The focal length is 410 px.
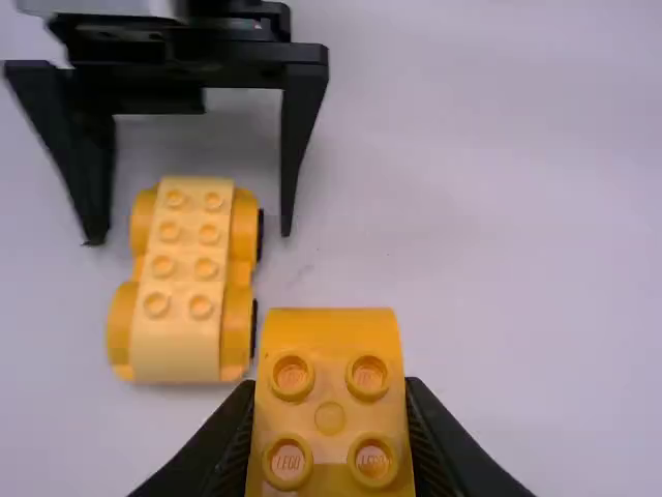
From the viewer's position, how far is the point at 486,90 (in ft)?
1.011

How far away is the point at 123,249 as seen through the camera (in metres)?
0.203

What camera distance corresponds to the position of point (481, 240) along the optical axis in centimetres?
24.3

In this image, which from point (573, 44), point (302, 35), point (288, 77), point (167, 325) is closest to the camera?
point (167, 325)

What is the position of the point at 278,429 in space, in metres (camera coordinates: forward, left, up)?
(0.083, 0.011, -0.036)

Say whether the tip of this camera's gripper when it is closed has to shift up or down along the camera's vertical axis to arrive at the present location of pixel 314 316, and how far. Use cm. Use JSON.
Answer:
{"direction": "up", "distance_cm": 1.9}

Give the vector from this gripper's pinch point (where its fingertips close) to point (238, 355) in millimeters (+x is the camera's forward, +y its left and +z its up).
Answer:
(69, 39, -6)

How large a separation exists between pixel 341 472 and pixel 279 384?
0.021 metres

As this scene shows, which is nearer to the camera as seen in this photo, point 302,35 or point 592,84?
point 302,35

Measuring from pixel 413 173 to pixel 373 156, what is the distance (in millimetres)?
27

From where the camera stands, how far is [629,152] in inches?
11.99

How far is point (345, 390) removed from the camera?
8.6 centimetres

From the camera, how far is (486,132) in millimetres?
287

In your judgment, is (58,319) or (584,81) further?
(584,81)

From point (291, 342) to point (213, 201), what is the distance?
10.6 centimetres

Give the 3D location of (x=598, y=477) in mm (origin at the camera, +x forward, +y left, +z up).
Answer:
(192, -127, -107)

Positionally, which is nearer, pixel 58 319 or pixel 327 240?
pixel 58 319

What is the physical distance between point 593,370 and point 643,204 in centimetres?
14.1

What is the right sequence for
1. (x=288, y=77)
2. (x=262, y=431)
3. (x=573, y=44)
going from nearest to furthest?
(x=262, y=431), (x=288, y=77), (x=573, y=44)

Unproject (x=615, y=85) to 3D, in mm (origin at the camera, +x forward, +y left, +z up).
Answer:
(342, -242, 143)

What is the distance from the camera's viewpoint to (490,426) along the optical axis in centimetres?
19.4

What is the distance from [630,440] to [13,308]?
0.304m

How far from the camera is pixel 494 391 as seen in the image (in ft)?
0.663

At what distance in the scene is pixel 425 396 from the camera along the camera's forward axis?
8.1cm

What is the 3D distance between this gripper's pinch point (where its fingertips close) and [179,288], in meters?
0.092

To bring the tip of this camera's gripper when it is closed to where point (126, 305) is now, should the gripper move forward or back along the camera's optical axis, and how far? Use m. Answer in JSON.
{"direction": "forward", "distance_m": 0.062}

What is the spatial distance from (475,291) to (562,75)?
0.756 ft
